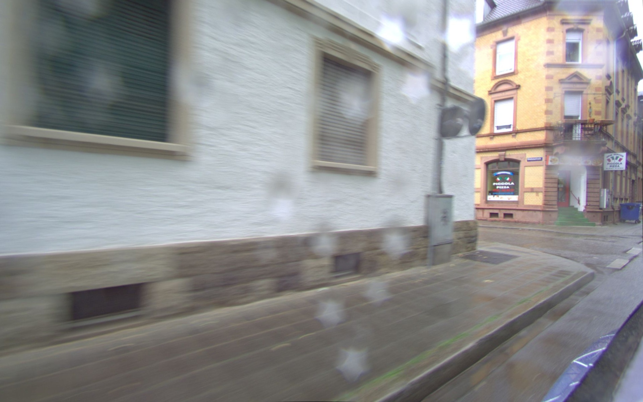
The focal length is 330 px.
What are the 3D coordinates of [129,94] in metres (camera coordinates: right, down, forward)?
(-1.84, -0.97, 3.27)

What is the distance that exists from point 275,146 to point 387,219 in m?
2.53

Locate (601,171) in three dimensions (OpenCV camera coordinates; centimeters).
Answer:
(1518, -132, 1773)

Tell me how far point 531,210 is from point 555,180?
1.88 metres

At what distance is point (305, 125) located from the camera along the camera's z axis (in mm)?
4588

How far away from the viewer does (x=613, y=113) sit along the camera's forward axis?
64.1 ft

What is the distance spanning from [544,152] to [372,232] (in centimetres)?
1720

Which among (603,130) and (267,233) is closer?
(267,233)

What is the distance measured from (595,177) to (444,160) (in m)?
15.6

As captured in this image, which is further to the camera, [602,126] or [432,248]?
[602,126]

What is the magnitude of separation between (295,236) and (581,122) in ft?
67.2

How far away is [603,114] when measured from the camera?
58.2ft

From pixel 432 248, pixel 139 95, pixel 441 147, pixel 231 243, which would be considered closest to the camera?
pixel 139 95

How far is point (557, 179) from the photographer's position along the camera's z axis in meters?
17.8

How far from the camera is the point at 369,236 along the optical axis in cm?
539

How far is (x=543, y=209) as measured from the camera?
17941 millimetres

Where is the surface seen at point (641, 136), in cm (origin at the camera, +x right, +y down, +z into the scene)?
(2706, -485, 2774)

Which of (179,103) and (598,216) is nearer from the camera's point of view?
(179,103)

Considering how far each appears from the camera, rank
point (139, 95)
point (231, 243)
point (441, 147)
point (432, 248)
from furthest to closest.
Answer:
point (441, 147), point (432, 248), point (231, 243), point (139, 95)

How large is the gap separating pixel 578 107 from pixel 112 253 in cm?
2243

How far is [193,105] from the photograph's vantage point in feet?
11.7

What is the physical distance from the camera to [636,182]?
27915 millimetres

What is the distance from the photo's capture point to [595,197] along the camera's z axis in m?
17.7
